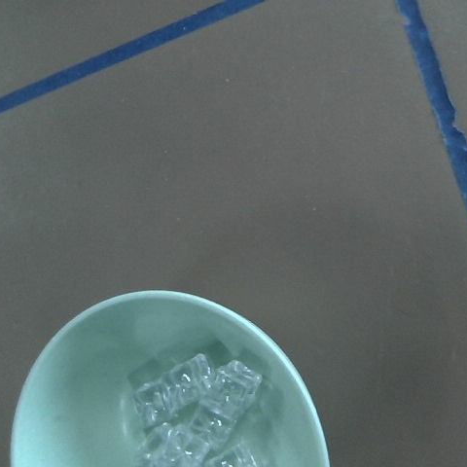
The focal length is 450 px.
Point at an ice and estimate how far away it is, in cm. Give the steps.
Location: (159, 399)
Edge pixels: (139, 412), (210, 370)
Apparent span = sqrt((210 - 139)^2 + (412 - 370)^2) = 82 px
Actual span ≈ 4.3 cm
Depth = focal length * actual span / apparent span = 450 * 4.3 / 82 = 23.6 cm
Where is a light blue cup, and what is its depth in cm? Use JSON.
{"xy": [76, 420], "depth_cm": 21.5}
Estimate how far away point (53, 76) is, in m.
0.276
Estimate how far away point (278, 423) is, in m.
0.216
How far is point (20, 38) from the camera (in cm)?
28.4
